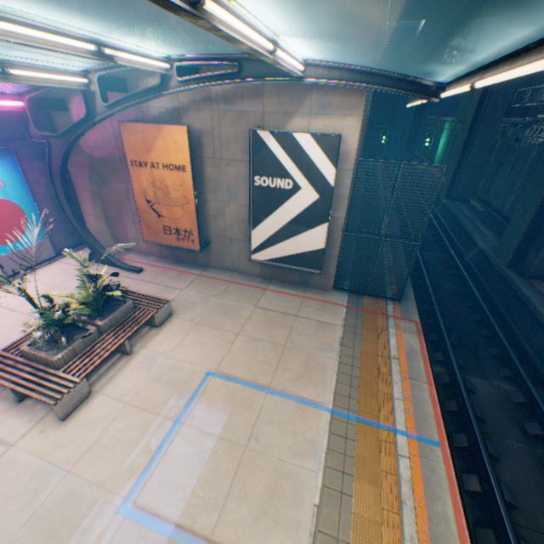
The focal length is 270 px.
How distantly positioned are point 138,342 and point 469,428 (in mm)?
9496

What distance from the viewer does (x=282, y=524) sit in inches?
181

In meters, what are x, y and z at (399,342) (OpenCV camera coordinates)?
(3.98, 2.21, 8.46)

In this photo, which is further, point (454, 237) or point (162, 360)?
point (454, 237)

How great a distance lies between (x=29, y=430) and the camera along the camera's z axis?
5.77 meters

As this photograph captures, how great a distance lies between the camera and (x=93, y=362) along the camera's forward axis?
663 cm

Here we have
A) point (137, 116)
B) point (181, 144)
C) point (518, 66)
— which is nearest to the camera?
point (518, 66)

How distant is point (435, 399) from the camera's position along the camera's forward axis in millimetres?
6809

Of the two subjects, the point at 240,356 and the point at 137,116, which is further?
the point at 137,116

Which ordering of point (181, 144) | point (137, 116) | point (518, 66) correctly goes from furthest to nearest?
point (137, 116)
point (181, 144)
point (518, 66)

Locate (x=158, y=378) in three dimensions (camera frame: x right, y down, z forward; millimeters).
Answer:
(-2915, 2741, 6988)

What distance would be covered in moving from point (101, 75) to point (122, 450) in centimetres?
980

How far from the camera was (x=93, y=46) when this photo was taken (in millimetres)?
5180

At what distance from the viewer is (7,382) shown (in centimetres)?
605

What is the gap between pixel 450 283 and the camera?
46.0 ft

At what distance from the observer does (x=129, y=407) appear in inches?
248

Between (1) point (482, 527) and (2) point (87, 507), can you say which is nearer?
(2) point (87, 507)

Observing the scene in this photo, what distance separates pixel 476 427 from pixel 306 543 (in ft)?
18.0

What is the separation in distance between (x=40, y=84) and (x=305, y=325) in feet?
31.9

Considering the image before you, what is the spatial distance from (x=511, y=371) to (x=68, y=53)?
14.2 meters

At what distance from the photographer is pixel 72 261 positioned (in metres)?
12.1

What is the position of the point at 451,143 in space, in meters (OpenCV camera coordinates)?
(22.66, -16.23, 34.28)

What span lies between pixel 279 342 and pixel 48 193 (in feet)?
37.3
